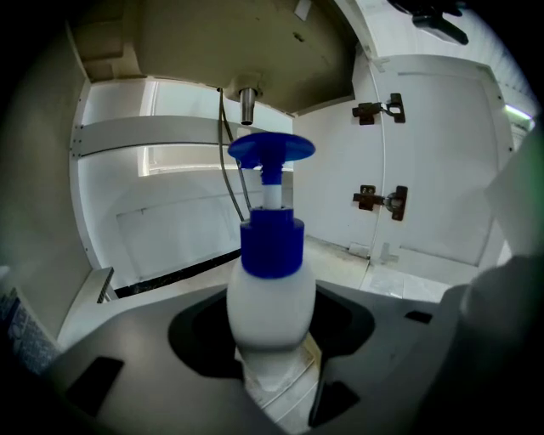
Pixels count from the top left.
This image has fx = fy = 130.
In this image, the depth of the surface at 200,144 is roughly 12.8 inches.
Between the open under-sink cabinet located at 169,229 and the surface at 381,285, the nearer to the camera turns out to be the surface at 381,285.
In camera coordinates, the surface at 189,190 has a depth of 14.5 inches.
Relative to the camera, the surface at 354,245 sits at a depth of 10.1 inches.
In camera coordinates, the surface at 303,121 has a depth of 11.4 inches.
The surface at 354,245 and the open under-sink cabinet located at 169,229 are 20.4 inches apart.
